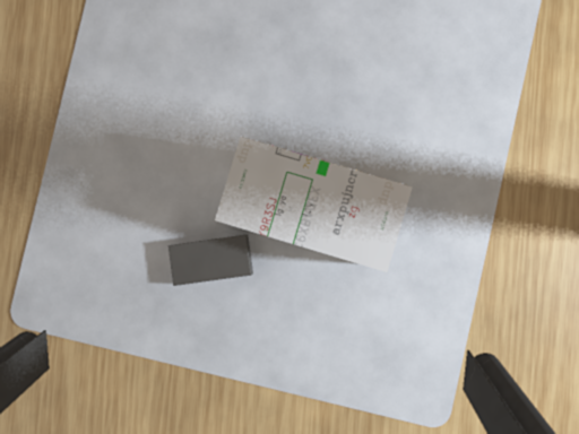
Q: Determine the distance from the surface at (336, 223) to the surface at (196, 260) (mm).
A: 145
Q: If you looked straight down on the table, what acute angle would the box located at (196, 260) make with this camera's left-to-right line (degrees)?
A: 8
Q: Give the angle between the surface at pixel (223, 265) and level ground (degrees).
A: 0
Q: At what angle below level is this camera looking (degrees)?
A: 87
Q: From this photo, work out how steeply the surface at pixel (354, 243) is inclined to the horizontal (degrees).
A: 0
